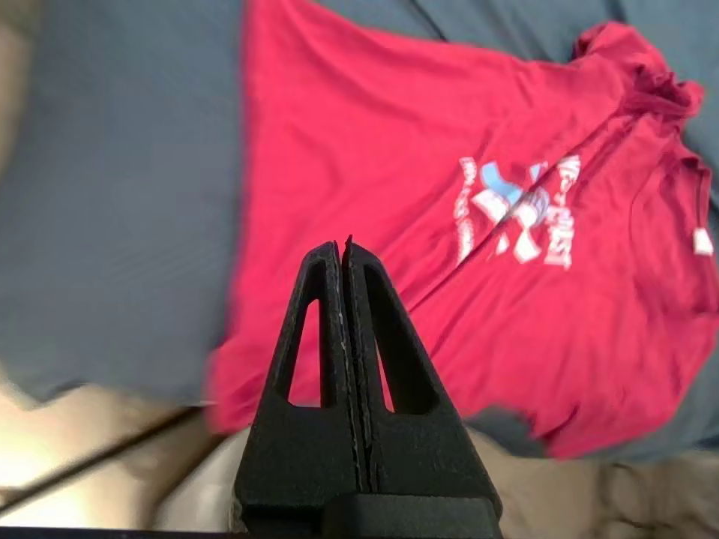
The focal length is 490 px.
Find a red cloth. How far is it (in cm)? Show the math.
Position in the image: (420, 137)
Edge pixels: (466, 416), (495, 52)
Size in pixels = √((495 - 466)² + (416 - 52)²) = 365 px
Real size ≈ 36.8 cm
Distance = focal length · real size / size in pixels = 490 · 36.8 / 365 = 49.4 cm
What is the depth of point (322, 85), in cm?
42.3
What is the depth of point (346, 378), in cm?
9.0
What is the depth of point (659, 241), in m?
0.540
